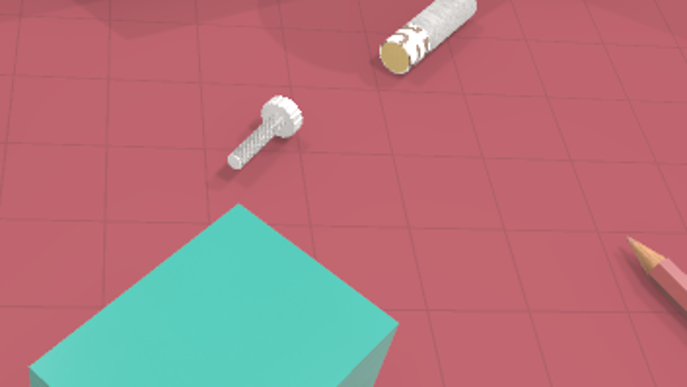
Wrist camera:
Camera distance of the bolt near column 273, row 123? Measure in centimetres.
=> 35.2 cm
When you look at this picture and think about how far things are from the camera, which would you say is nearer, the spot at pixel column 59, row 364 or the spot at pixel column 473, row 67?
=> the spot at pixel column 59, row 364
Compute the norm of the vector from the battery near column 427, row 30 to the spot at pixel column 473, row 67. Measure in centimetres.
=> 2.6 cm
